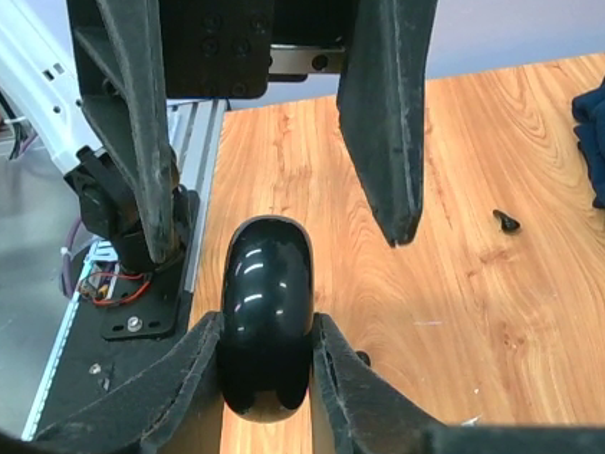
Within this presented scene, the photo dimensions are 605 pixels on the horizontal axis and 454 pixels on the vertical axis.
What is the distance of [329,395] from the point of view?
0.297 ft

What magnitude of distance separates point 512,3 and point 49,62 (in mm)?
546

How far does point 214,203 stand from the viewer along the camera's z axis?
0.63 m

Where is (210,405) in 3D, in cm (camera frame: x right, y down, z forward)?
(-1.8, 3.6, 10.9)

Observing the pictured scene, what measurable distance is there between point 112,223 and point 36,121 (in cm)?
9.9

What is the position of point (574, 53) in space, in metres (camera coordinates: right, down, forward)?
(0.353, -0.225, 0.739)

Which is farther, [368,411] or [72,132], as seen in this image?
[72,132]

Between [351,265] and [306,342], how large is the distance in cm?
41.2

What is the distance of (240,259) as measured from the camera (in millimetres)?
122

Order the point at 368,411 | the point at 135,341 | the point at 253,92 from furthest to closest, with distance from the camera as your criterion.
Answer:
the point at 135,341 > the point at 253,92 > the point at 368,411

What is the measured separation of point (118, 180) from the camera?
1.503ft

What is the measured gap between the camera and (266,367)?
11.3cm

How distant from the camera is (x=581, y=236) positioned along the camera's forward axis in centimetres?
50.3

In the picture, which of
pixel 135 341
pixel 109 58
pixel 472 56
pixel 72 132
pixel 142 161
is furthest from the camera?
pixel 472 56

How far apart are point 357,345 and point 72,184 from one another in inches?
10.70

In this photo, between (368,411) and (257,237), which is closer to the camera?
(368,411)

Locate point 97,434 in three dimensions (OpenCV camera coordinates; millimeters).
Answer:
(-26, 26, 69)

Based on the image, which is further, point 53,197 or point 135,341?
point 53,197

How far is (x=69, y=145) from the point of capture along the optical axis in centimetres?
44.2

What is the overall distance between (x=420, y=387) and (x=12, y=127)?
67.6cm

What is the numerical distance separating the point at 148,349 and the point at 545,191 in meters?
0.41

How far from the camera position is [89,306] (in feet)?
1.77

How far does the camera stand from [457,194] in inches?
22.49
